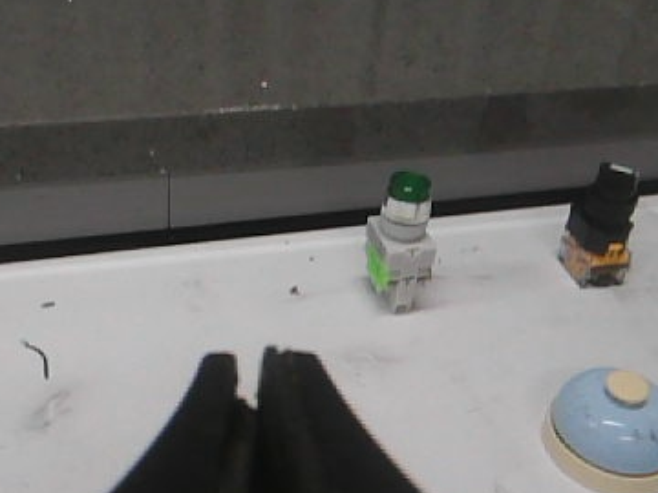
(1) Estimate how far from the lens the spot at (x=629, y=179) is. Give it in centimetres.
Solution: 54.1 centimetres.
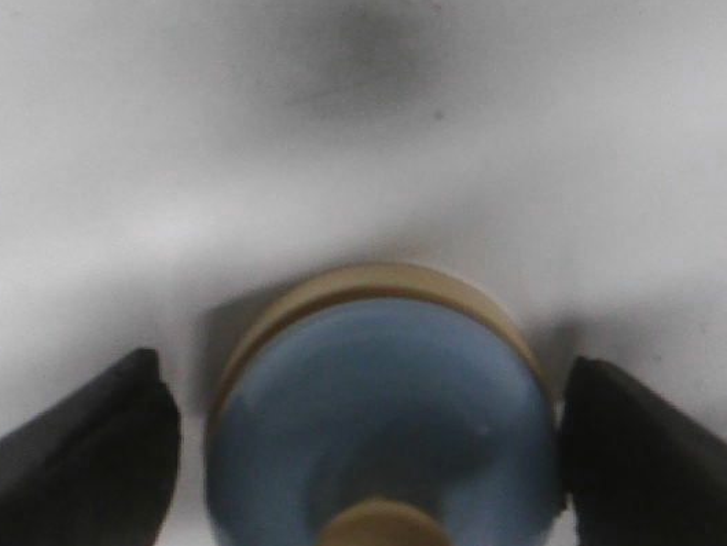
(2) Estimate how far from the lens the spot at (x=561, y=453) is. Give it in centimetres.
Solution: 11.1 centimetres.
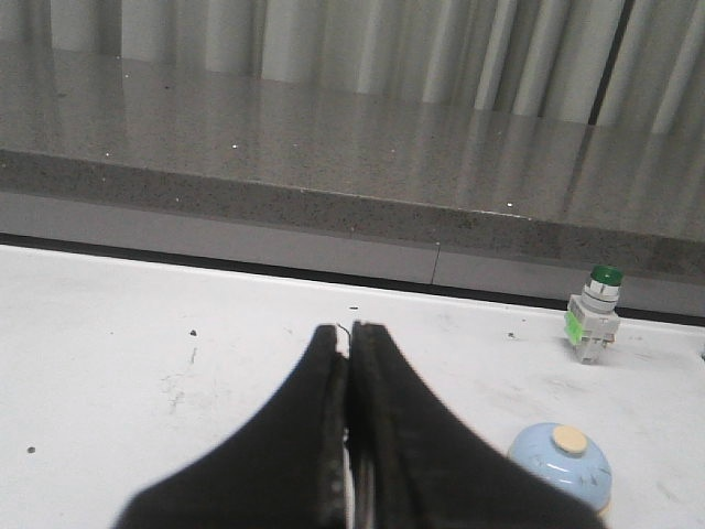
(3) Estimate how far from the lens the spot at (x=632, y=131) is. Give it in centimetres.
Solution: 109.4 centimetres.
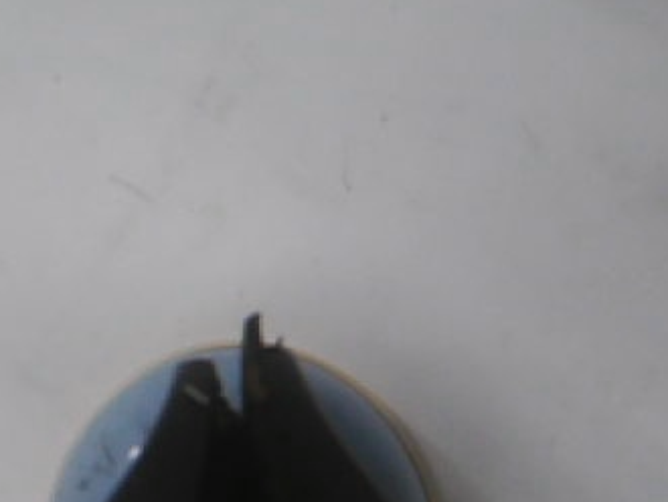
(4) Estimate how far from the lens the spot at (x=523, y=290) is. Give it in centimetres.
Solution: 18.6 centimetres.
